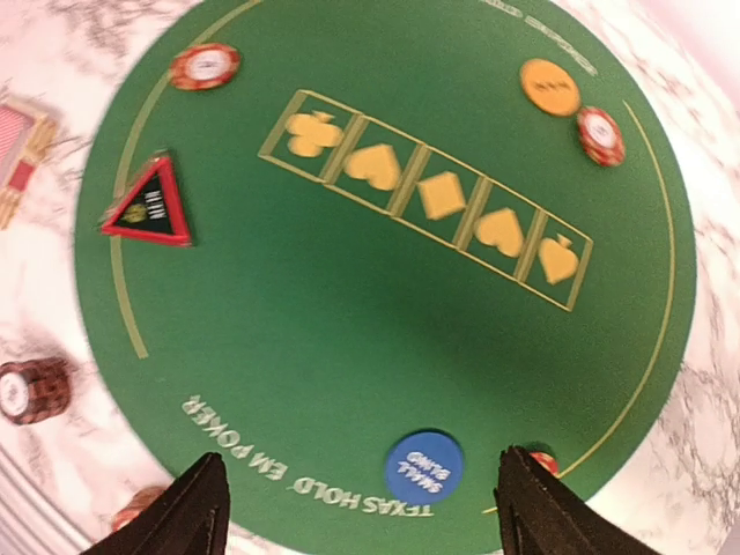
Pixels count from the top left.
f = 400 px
- Straight-line distance, gripper fingertips to the blue button at (424, 465) (m)? Digits only.
= 0.144
- What left-right shift would put the TCP in line with the triangular button at (147, 214) (m)?
= 0.133 to the left
- Should the TCP slide left or right to align with the chip at (206, 66)?
= left
- From what the wrist cam shows, up or down to be dead-on the triangular button at (147, 214)?
= up
- Forward distance along the gripper's pointing direction, fingertips to the triangular button at (147, 214) (m)? Digits only.
= 0.155
